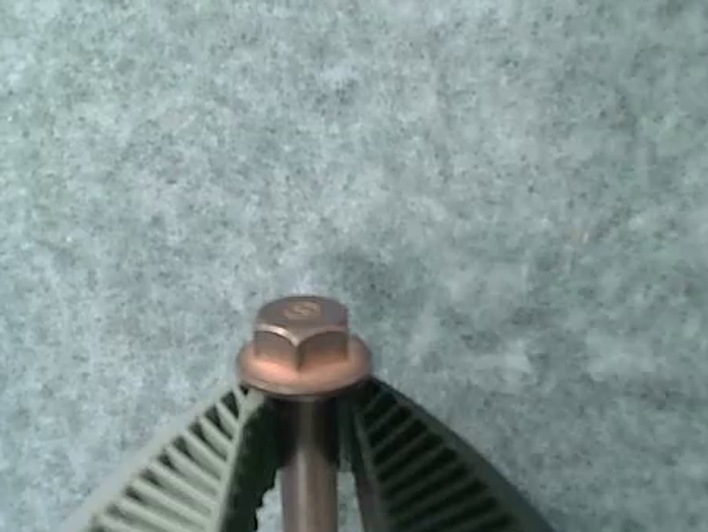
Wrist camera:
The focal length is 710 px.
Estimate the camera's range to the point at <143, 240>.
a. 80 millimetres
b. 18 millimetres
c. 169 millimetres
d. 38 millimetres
c
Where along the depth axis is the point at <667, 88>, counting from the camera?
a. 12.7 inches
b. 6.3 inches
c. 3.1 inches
b
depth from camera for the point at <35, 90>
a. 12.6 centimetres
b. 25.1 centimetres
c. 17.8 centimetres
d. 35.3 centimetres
c
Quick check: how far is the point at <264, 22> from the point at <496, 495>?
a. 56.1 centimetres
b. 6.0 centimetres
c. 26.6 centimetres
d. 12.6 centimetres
d
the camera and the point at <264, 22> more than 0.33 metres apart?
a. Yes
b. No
b
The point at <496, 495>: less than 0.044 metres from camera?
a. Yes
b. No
b
